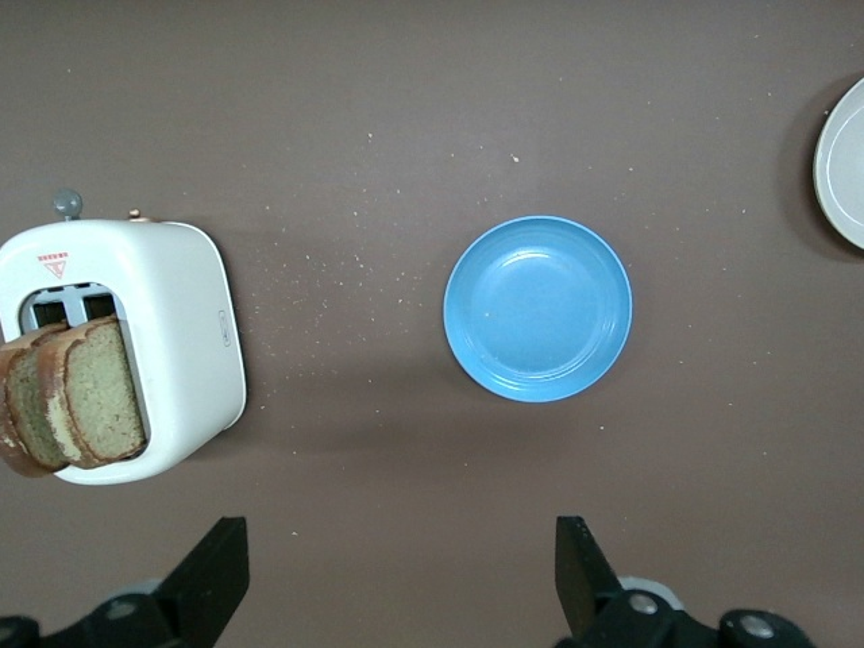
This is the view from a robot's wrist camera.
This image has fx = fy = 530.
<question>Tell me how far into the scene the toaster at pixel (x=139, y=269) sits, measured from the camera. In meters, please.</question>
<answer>The depth is 0.419 m.</answer>
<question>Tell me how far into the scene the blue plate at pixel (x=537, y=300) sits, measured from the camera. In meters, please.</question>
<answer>The depth is 0.566 m.</answer>
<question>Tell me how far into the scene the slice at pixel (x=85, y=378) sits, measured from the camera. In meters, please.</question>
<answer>The depth is 0.378 m.</answer>
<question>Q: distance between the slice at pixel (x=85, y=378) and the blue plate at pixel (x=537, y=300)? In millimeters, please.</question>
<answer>Roughly 416 mm.</answer>
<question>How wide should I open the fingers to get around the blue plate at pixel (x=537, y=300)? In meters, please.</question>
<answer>0.196 m or so.</answer>
